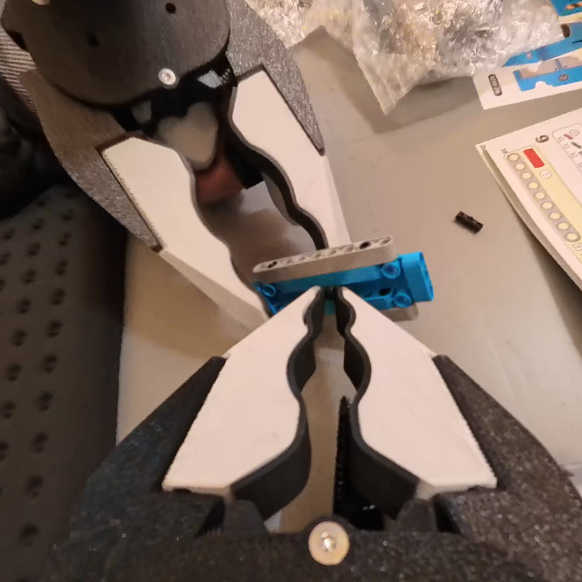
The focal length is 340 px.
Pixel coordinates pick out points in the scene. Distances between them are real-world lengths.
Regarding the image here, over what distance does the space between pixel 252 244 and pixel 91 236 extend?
108 millimetres

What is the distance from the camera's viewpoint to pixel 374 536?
47 millimetres

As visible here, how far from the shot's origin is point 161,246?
0.476 ft

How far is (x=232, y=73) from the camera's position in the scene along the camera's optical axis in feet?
0.51

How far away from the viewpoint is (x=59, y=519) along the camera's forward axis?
16.8 cm

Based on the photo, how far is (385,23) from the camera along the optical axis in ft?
0.76

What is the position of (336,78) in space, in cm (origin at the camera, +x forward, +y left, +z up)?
(28.1, -3.9, 16.3)

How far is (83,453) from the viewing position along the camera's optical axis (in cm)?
18.6

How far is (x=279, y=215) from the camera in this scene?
23.8cm

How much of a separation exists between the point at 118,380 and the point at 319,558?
200 mm

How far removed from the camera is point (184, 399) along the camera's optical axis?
8.3 centimetres

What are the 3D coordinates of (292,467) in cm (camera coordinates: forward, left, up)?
(6.7, -0.1, -3.7)

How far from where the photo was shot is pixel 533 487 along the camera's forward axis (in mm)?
54

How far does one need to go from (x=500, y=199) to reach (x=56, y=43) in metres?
0.22

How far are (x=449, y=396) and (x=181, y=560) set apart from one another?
0.204 ft

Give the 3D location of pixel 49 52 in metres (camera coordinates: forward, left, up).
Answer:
(0.139, 0.081, 0.080)
